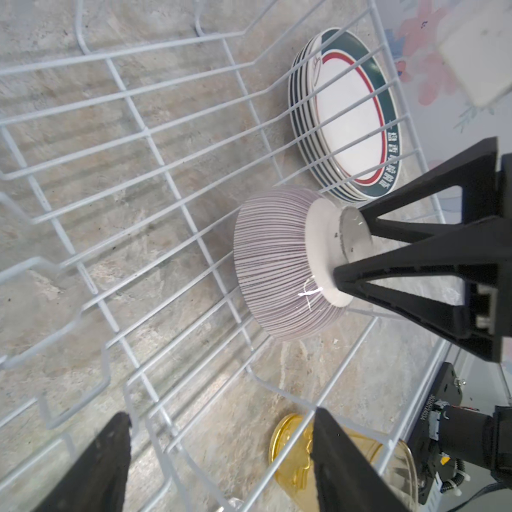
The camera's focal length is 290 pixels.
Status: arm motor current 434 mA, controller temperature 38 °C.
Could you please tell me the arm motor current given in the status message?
The arm motor current is 434 mA.
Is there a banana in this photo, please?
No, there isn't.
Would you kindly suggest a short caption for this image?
Robot gripper handling dishes at a wire rack
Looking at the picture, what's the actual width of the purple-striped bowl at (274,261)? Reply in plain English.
To fit around the purple-striped bowl at (274,261), the fingers should spread 3.6 inches.
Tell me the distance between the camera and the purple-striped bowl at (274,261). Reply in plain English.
The depth at the purple-striped bowl at (274,261) is 6.9 inches.
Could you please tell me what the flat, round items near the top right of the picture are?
A stack of plates
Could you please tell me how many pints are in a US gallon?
8 pints
